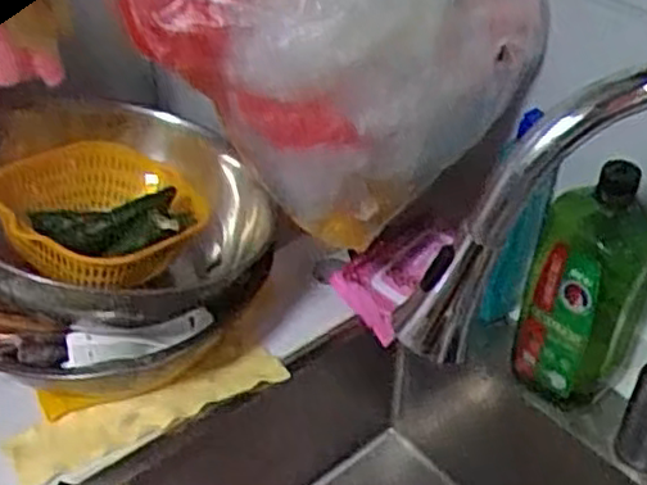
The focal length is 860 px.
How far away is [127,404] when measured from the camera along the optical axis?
811 millimetres

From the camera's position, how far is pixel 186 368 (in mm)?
827

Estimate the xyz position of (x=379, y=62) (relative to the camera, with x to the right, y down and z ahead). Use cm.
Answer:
(4.1, -13.3, 63.4)

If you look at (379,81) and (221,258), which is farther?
(221,258)

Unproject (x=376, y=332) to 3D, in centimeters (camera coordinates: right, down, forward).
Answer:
(5.5, 9.4, 88.9)

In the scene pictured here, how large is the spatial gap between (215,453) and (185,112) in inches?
13.69

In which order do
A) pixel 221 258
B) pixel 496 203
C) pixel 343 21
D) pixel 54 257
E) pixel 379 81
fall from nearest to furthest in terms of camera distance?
pixel 496 203 → pixel 343 21 → pixel 379 81 → pixel 54 257 → pixel 221 258

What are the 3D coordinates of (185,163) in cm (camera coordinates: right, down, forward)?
(-14.2, -8.1, 89.0)

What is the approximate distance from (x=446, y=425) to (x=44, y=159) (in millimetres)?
539

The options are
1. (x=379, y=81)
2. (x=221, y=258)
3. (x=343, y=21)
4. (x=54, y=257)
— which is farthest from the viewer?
(x=221, y=258)

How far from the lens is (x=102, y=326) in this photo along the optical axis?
0.740 m

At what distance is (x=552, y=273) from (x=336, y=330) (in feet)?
0.819

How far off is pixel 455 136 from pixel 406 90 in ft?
0.314

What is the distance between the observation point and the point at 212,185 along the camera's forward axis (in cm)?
85.5

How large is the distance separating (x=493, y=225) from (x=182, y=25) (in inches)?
10.15

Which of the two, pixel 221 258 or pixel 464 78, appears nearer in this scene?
pixel 464 78

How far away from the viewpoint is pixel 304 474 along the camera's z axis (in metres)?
0.955

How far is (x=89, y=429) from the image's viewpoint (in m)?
0.791

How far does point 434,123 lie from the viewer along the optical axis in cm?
69.7

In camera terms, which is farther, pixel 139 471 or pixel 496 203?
pixel 139 471

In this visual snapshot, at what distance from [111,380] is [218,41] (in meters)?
0.359

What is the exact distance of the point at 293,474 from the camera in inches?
37.18

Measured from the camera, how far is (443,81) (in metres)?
0.675
